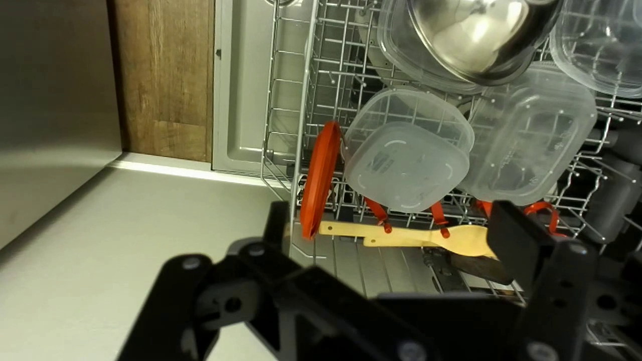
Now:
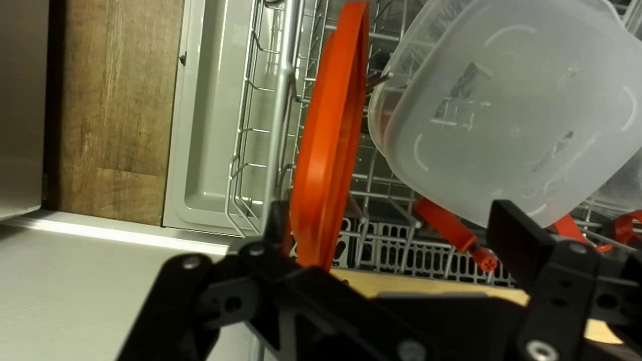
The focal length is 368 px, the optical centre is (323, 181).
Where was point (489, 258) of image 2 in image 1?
[389, 227]
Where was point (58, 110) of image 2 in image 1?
[119, 77]
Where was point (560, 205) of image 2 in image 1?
[426, 203]
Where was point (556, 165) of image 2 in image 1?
[422, 189]
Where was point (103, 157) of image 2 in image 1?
[157, 112]
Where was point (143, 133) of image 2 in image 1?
[186, 93]
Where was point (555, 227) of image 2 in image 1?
[430, 209]
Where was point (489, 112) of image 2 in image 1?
[391, 167]
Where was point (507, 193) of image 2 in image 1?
[401, 197]
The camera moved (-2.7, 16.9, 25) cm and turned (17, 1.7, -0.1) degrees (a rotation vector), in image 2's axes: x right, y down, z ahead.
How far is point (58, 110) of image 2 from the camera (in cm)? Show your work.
Same point in image 1: (119, 77)
Lens distortion: small
With the camera's turn undone = (119, 77) rotated by (-17, -1.7, 0.1) degrees = (113, 188)
Shift in y = 188 - 110 = 78 px
Pixels from centre = 188 - 181 = 7 px
Depth = (focal length * move down - pixels from centre * move ahead) / shift = (368 * 16.9 - 7 * 25) / 78 = (6219.2 - 175) / 78 = 6044.2 / 78 = 77.5 cm
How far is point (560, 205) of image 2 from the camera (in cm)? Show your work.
Same point in image 1: (426, 203)
Lens distortion: small
With the camera's turn undone = (426, 203) rotated by (-17, -1.7, 0.1) degrees = (420, 318)
Shift in x = 420 - 560 = -140 px
Pixels from centre = 420 - 323 = 97 px
Depth = (focal length * move right - pixels from centre * move ahead) / shift = (368 * (-2.7) - 97 * 25) / (-140) = (-993.6 - 2425) / (-140) = -3418.6 / (-140) = 24.4 cm
